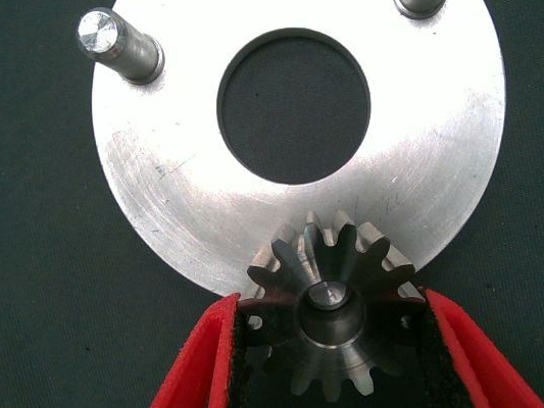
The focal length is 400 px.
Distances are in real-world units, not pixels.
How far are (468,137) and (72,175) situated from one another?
13.4 centimetres

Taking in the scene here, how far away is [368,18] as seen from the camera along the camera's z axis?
0.121 meters

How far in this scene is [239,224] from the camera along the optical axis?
0.130m

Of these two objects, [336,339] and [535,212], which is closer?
[336,339]

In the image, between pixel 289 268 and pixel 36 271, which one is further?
pixel 36 271

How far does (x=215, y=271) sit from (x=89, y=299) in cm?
5.0

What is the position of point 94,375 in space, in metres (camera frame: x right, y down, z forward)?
(-0.065, 0.063, 0.145)

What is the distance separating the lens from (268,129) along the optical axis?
0.134 meters

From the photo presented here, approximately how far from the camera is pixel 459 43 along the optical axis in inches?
4.69

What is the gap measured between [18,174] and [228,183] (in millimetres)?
77

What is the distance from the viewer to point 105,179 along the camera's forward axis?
0.459 ft

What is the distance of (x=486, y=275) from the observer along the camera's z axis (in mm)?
130

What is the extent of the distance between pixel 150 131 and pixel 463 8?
106 millimetres

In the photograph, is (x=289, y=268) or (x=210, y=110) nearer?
(x=289, y=268)

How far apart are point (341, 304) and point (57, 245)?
0.107 meters

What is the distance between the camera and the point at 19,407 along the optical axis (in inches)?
5.86

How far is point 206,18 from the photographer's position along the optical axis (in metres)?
0.126

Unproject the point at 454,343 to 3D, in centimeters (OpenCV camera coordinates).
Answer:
(3.5, 2.7, 7.2)

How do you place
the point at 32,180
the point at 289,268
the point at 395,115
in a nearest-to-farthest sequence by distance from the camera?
the point at 289,268
the point at 395,115
the point at 32,180

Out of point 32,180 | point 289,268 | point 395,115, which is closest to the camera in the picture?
point 289,268

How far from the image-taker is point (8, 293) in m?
0.147

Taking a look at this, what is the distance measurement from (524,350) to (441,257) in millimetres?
45

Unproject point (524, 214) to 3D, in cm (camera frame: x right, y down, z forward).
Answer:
(8.5, 0.4, 12.7)
